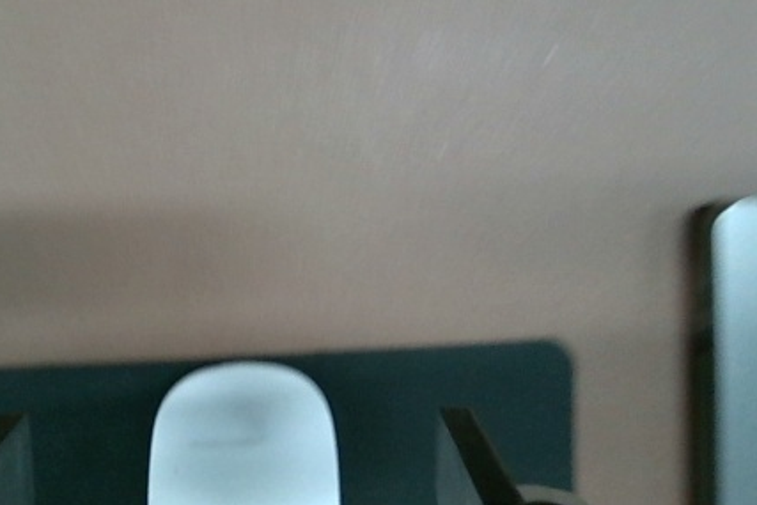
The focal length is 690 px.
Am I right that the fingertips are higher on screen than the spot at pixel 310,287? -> No.
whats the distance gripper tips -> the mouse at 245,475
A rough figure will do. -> Approx. 5 cm.
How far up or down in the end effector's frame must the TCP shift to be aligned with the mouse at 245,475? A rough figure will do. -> Down: 3 cm.
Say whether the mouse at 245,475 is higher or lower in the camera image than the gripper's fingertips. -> Lower.
